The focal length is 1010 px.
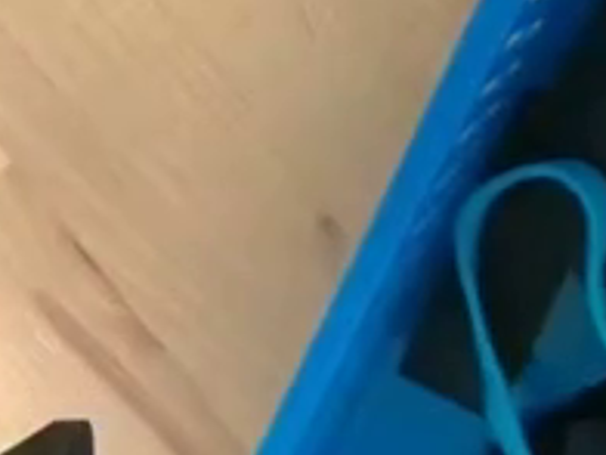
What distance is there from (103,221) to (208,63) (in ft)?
0.131

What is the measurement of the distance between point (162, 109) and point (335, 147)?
0.112ft

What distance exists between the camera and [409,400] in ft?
0.651

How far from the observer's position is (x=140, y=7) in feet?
0.618

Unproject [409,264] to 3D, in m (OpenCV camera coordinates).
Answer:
(0.016, 0.006, 0.152)

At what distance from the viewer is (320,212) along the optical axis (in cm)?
19.4

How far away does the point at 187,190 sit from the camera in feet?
0.649

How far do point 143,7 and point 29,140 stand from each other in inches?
1.45

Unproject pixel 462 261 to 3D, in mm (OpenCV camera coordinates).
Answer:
(25, 6, 162)

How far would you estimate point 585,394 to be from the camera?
0.187 meters

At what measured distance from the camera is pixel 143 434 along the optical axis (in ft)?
0.715

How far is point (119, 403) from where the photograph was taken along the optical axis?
217 millimetres

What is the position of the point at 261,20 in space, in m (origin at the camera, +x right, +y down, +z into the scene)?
(-0.008, -0.037, 0.185)

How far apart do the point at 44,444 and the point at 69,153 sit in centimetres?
11.5

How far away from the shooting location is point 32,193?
0.205 metres

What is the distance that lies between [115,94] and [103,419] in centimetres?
7.3

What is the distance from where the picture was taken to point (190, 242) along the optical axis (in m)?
0.201
